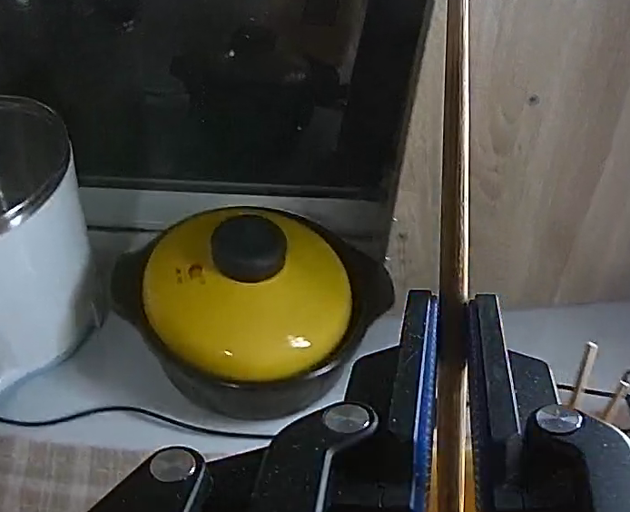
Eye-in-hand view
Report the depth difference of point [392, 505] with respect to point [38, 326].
about -0.285 m

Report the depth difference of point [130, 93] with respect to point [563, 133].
about 0.078 m

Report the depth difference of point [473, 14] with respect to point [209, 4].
about -0.084 m

